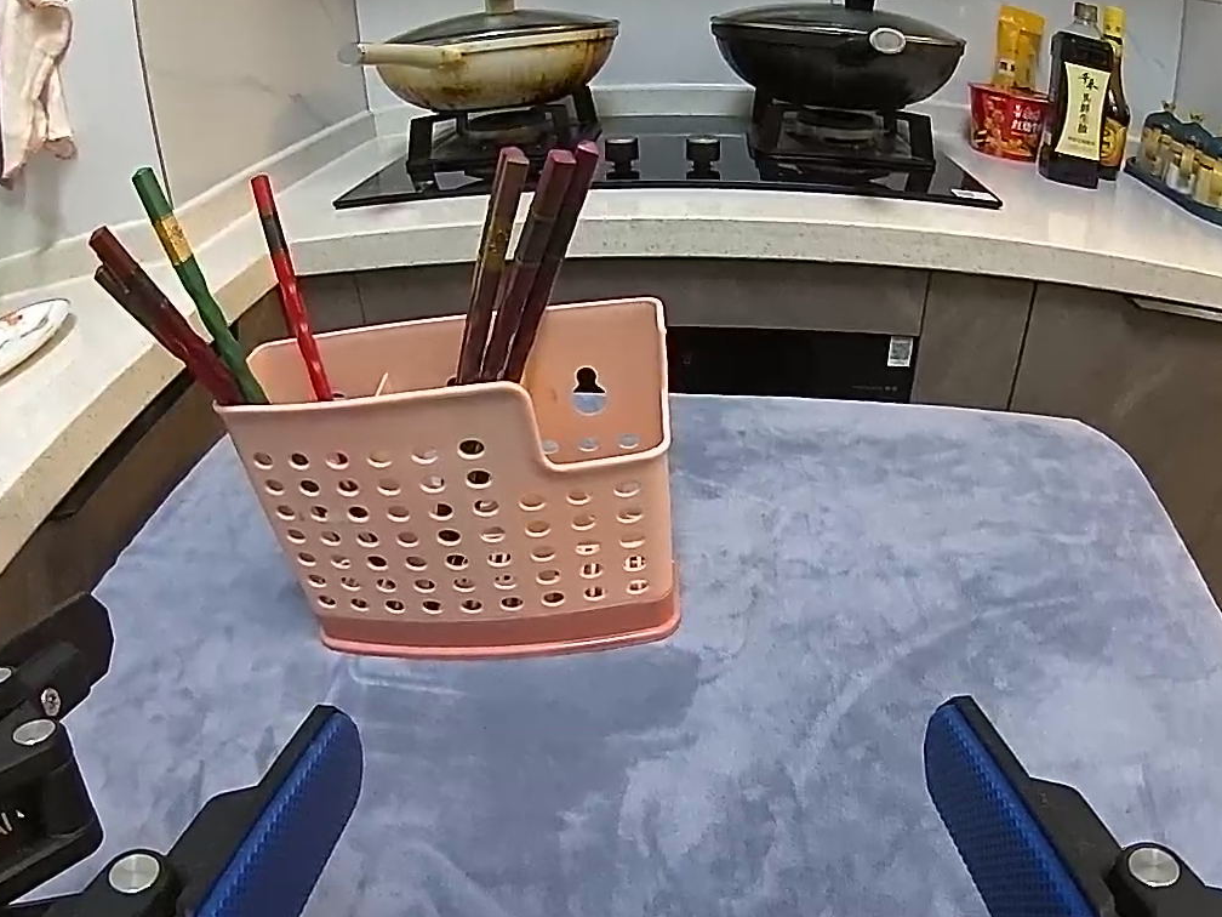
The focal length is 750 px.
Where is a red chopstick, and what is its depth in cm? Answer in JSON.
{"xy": [261, 184], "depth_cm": 28.0}
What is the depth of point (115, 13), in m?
0.518
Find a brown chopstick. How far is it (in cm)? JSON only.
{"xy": [583, 152], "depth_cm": 19.3}
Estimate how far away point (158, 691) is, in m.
0.330
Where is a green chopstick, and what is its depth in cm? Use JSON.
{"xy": [153, 197], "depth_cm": 20.5}
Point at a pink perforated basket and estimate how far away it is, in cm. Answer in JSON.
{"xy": [443, 519], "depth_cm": 29.7}
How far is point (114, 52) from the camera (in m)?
0.548
